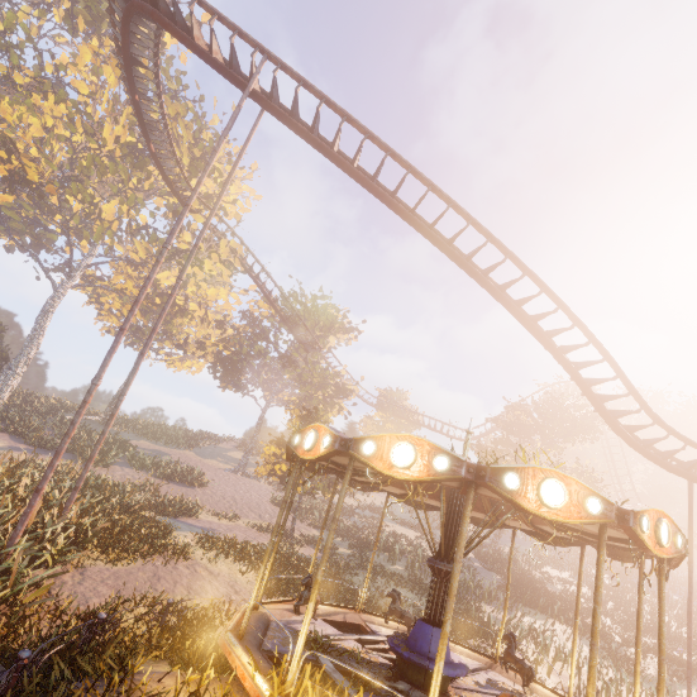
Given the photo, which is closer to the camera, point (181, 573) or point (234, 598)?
point (234, 598)

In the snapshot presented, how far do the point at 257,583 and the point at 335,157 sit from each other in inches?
532

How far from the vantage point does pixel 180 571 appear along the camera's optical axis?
38.0 ft

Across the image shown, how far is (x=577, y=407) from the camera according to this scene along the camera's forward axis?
35497mm

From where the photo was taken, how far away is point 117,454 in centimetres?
2744

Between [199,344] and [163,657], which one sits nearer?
[163,657]

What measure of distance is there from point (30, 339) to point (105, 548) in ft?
98.0

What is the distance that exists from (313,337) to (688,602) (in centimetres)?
2921

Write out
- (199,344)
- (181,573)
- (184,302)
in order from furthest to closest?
(199,344) → (184,302) → (181,573)

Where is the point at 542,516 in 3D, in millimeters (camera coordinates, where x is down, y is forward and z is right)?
(2216, 5152, 2541)

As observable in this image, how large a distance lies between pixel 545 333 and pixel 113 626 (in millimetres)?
16185

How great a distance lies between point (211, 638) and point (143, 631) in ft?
4.69

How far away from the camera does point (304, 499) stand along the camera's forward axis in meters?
35.4

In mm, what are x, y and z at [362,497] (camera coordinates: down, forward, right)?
(16212, 42892, 1541)

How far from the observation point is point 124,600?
8.88 m

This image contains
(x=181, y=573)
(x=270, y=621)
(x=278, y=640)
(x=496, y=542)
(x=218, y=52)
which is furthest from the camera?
(x=496, y=542)

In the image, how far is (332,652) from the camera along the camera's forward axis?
7.60 meters

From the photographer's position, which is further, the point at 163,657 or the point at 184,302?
the point at 184,302

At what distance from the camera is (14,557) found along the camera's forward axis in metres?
8.14

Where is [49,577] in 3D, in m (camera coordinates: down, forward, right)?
(4.94, 8.57, -6.40)

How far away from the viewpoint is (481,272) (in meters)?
15.8

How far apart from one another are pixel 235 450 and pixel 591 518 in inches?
1855

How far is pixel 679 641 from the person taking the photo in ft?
80.9
